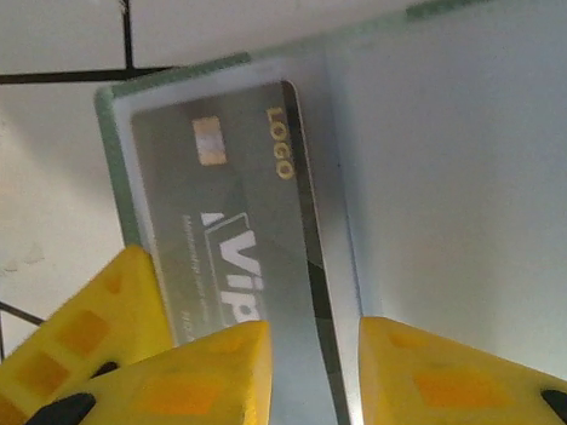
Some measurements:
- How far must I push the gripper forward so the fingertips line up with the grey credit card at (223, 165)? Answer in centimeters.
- 4.0cm
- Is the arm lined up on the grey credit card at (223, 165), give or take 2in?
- yes
